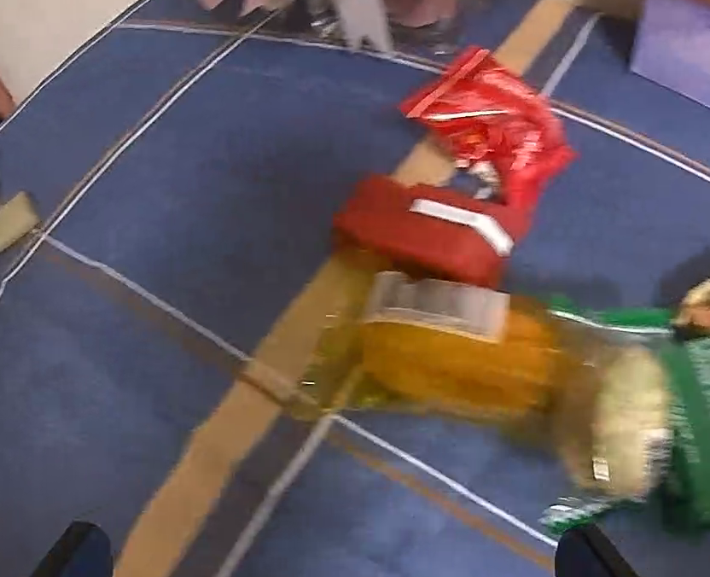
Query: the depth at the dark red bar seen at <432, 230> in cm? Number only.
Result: 22.7
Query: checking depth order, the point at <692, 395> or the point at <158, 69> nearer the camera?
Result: point at <692, 395>
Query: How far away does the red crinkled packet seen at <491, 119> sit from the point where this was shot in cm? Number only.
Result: 23.3
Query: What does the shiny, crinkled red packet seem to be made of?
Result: It seems to be made of thin plastic or foil.
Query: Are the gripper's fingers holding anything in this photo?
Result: No, nothing is between them.
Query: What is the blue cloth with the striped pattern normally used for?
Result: It is normally used to cover a surface, such as a table or a bed.
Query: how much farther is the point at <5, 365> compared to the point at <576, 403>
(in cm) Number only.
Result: 10.5
